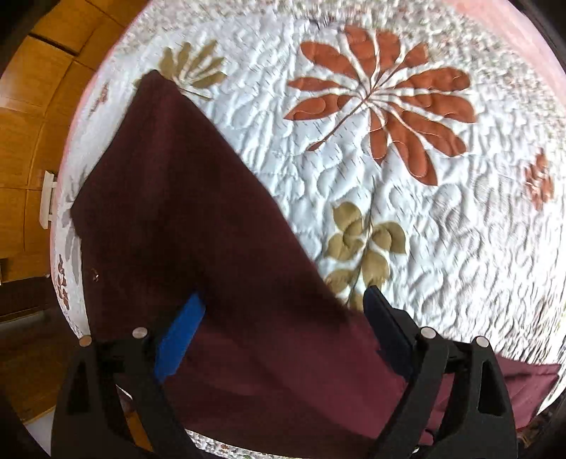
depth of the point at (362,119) about 12.9 cm
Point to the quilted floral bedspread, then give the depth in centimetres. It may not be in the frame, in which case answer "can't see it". (353,176), 13.2 cm
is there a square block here no
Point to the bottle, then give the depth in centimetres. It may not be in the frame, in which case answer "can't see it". can't see it
